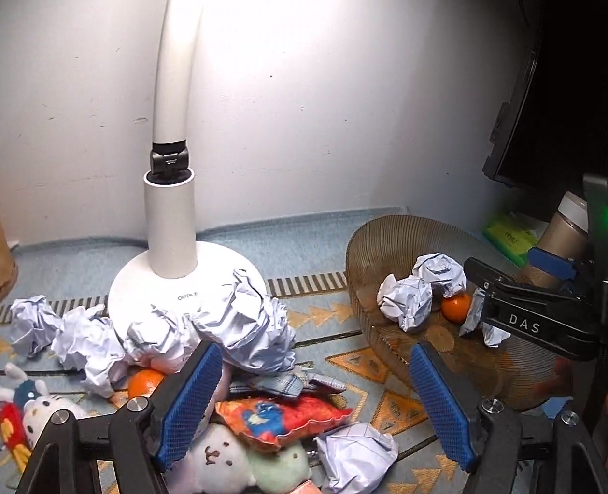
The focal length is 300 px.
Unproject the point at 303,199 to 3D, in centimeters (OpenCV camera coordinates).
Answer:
(-0.1, -6.0, 37.6)

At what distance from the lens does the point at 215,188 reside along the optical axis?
0.32 metres

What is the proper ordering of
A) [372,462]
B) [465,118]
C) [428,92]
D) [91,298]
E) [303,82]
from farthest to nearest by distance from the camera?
[465,118], [428,92], [303,82], [91,298], [372,462]

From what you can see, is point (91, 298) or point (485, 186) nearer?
point (91, 298)

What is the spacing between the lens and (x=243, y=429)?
5.94 inches

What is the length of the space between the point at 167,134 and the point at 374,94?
0.24 m

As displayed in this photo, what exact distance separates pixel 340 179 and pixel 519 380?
12.71 inches

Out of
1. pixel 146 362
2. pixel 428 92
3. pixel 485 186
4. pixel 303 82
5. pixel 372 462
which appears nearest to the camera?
pixel 372 462

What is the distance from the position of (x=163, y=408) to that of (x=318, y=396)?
0.15 m

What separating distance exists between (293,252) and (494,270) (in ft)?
0.78

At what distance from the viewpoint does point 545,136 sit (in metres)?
0.28

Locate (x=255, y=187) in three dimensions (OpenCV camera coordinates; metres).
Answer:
(-0.057, -0.070, 0.342)

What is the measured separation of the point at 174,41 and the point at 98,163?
0.17 meters

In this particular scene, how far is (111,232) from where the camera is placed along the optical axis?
0.30 meters

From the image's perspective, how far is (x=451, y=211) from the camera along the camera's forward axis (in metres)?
0.49

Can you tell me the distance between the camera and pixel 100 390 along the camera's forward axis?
159mm

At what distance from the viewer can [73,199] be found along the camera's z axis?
0.26 metres

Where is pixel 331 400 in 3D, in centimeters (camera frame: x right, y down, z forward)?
(2.2, 12.4, 21.7)

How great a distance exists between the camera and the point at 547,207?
1.721 ft

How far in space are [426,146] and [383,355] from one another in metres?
0.31

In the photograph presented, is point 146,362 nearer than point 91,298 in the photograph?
Yes

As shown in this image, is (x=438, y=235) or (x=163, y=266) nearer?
(x=163, y=266)

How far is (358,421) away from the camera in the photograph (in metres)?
0.19
